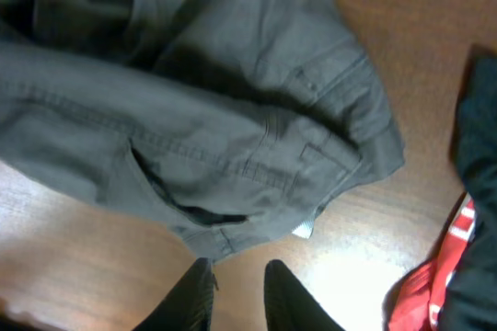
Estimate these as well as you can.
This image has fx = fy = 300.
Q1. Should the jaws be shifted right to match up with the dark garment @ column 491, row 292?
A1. yes

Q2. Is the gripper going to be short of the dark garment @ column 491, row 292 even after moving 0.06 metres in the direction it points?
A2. yes

